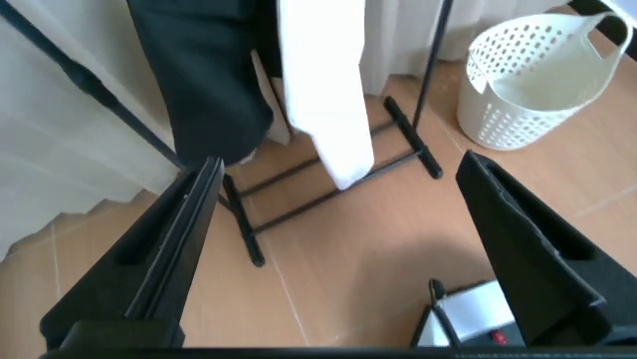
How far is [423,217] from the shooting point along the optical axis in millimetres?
1182

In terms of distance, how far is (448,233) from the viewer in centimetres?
114.6

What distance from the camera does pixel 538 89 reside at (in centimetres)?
123.0

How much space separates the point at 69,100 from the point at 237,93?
608mm

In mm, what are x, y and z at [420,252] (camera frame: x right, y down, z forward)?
(373, 260, 1134)

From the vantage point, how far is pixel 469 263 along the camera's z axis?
1.094 meters

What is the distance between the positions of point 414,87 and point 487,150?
0.405 m

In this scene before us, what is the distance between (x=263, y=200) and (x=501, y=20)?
1226 millimetres

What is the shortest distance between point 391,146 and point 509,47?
543mm

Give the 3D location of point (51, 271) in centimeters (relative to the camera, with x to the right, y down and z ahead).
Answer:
(-115.4, 40.8, 140.1)

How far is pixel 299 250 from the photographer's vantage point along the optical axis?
3.940 ft

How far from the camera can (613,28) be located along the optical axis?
4.537 ft

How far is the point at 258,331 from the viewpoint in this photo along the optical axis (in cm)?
110.8

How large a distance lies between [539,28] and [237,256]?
1.338m

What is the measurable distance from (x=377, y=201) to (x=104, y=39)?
3.161 ft

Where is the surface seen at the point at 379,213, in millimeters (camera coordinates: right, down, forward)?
(244, 131, 1213)

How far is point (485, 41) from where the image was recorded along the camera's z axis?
1093mm

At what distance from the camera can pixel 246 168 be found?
135.3 centimetres
